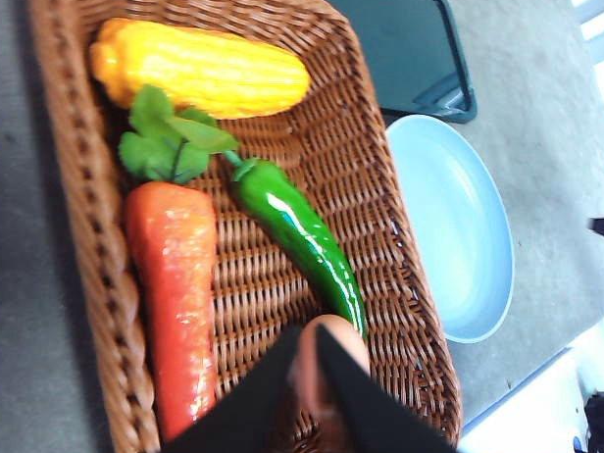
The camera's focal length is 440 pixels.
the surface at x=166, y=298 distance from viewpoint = 20.4 cm
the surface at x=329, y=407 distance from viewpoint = 8.7 cm
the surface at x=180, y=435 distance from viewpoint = 7.3 cm
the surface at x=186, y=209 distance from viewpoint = 21.1 cm
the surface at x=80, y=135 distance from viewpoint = 17.5 cm
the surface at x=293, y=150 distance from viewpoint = 31.6 cm
